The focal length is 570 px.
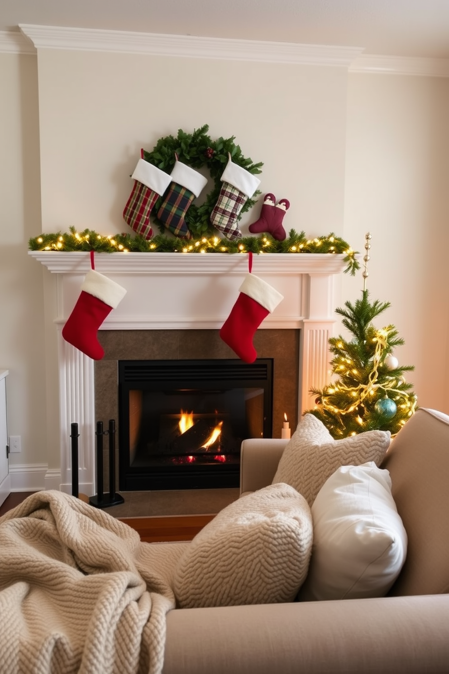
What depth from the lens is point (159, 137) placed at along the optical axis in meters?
3.01

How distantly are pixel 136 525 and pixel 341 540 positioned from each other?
6.42ft

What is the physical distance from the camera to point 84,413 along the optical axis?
3.08m

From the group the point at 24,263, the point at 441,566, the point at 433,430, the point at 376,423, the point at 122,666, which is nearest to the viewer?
the point at 122,666

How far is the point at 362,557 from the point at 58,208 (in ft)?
8.07

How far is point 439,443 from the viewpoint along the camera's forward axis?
1.43 meters

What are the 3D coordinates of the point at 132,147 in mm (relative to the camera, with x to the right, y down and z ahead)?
(-485, -995, 2998)

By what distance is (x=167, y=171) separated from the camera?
3.01m

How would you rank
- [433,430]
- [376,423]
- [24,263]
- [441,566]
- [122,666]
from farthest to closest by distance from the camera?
1. [24,263]
2. [376,423]
3. [433,430]
4. [441,566]
5. [122,666]

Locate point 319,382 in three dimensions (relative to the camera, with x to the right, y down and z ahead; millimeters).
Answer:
(531, 255, 3188)

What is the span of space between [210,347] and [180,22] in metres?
1.64

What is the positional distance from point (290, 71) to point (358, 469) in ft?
7.81

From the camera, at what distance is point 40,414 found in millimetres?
3227

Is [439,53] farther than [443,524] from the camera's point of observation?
Yes

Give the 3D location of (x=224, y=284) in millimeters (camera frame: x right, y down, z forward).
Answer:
(1, -286, 3088)

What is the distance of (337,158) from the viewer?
3.12 m

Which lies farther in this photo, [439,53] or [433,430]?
[439,53]

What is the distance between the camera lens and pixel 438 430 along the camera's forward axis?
1482 mm

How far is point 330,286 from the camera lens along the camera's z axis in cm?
318

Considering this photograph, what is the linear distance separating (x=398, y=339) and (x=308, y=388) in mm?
612

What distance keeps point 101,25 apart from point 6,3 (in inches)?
17.5

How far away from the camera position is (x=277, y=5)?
2.57 metres

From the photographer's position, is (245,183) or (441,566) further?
(245,183)
